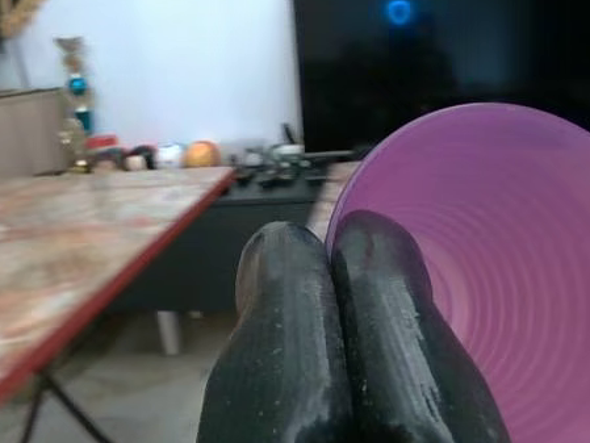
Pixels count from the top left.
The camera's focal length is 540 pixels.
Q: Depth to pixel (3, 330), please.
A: 46.0 centimeters
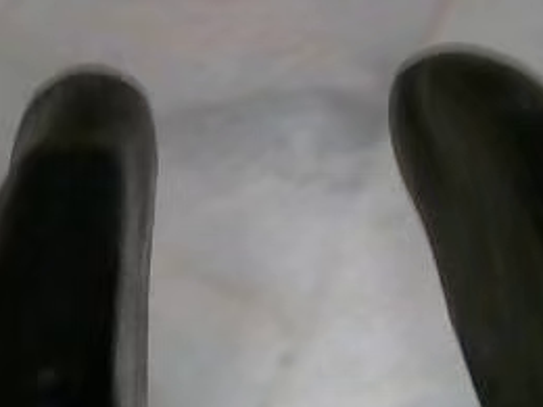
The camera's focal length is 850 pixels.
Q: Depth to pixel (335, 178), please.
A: 64.7 centimeters
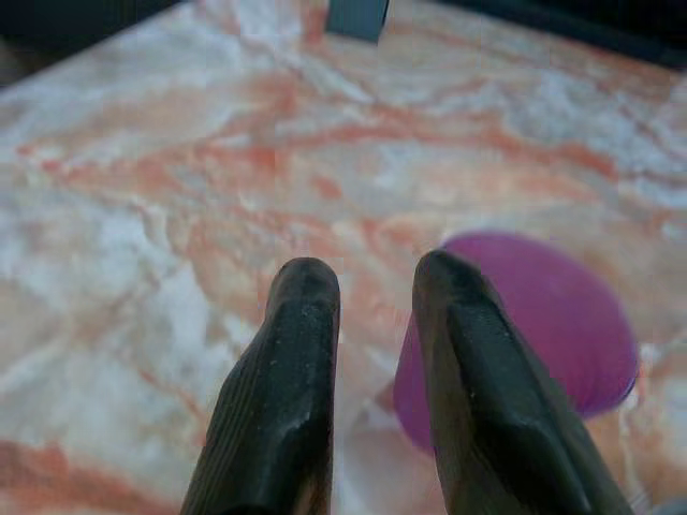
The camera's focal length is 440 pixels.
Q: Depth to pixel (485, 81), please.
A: 49.3 centimeters
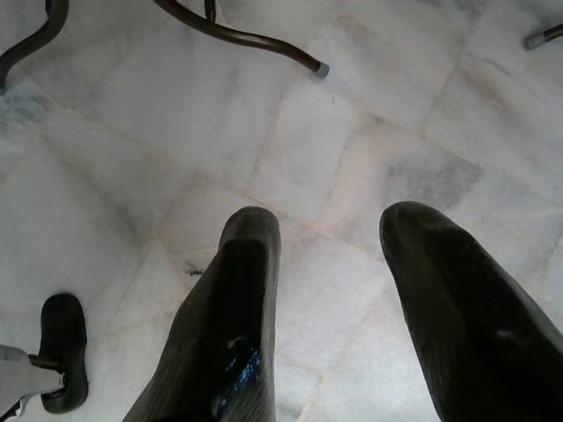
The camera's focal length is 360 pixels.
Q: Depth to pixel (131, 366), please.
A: 62.0 centimeters
